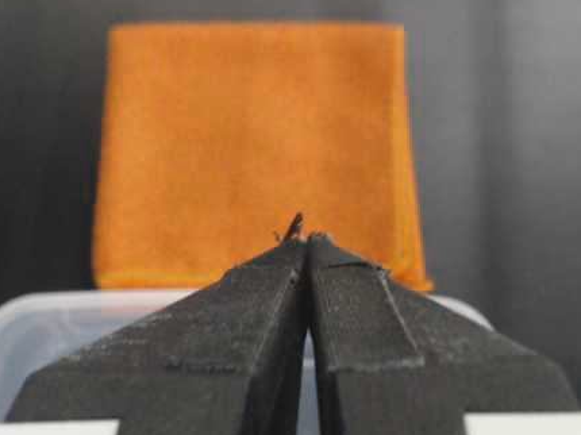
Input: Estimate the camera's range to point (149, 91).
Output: about 42.1 cm
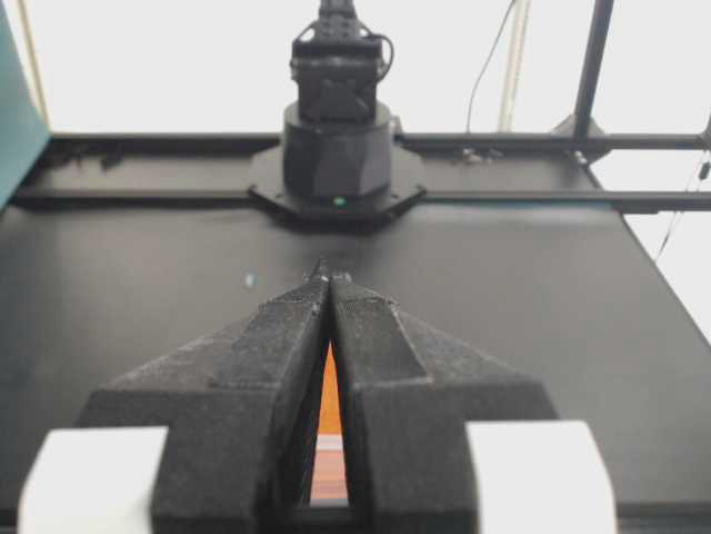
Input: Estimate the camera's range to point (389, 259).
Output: about 65.5 cm
